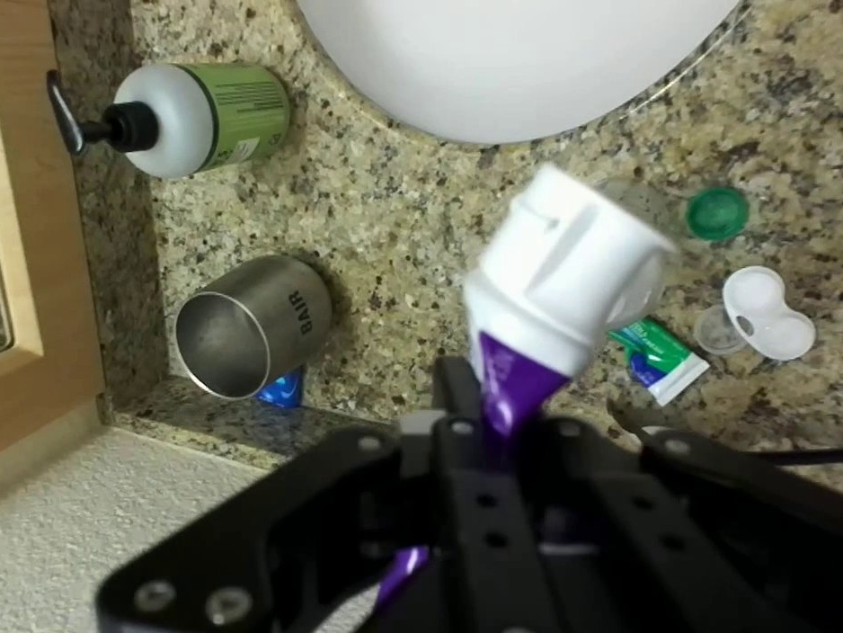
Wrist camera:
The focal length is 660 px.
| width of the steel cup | 8.0 cm |
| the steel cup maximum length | 12.1 cm |
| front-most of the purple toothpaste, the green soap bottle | the purple toothpaste |
